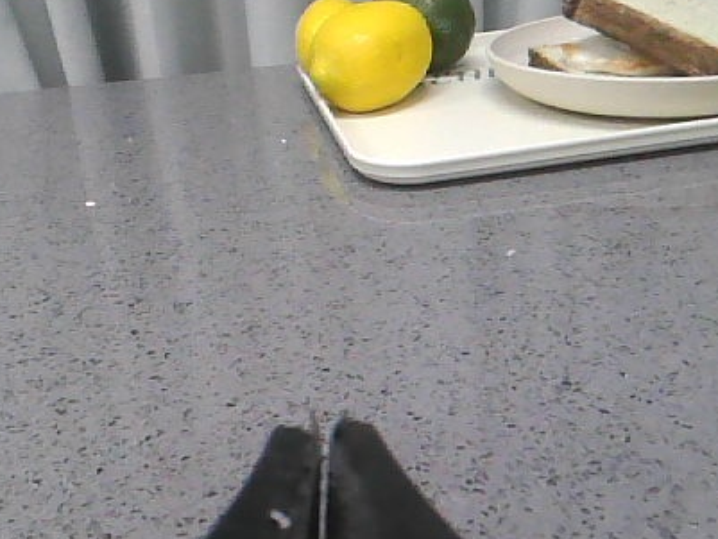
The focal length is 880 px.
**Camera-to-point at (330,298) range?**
0.324 m.

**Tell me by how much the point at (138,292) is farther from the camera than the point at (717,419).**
0.094 m.

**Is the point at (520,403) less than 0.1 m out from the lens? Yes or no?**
No.

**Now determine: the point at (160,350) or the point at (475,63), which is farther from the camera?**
The point at (475,63).

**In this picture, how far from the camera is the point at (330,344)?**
0.293 m.

